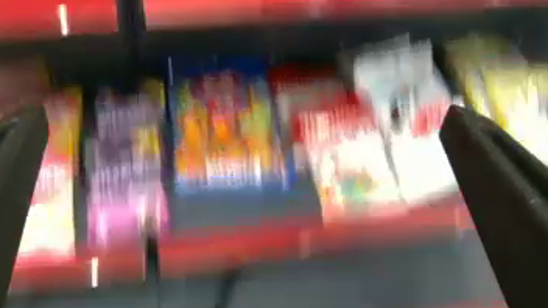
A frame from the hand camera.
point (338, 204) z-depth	70.7 centimeters.
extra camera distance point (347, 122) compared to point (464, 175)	62.7 centimeters.
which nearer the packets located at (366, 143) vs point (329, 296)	The packets located at (366, 143).
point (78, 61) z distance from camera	74.3 centimeters.
